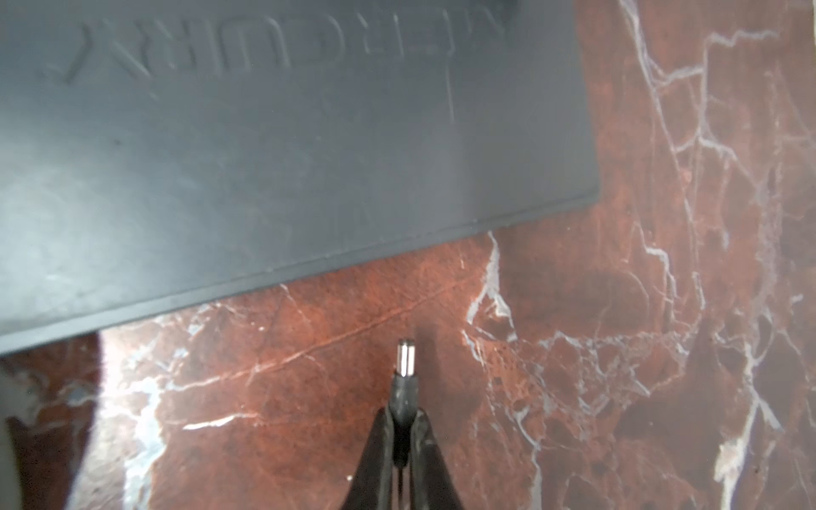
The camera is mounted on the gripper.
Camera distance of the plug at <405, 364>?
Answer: about 3.5 inches
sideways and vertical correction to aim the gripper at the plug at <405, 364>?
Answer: 0.1 inches right / 0.8 inches up
